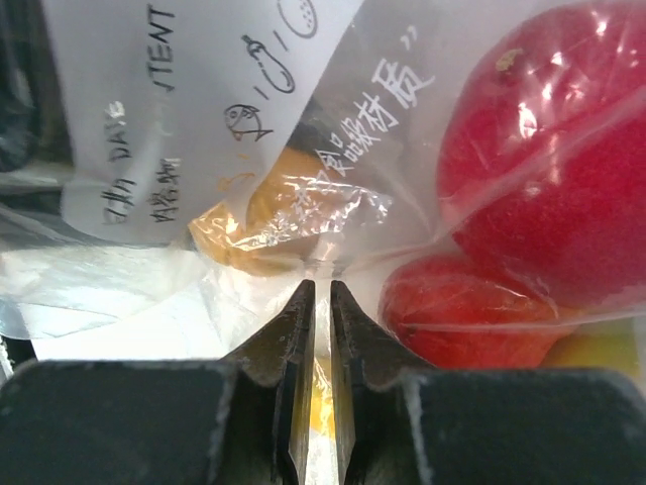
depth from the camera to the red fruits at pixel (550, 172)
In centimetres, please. 9.3 cm.
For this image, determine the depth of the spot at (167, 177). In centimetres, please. 11.1 cm.
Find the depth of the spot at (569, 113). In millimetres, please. 91 mm.
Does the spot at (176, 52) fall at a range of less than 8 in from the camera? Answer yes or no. Yes.
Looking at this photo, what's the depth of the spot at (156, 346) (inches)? 7.4 in.
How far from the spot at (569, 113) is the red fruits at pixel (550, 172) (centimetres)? 1.4 cm.
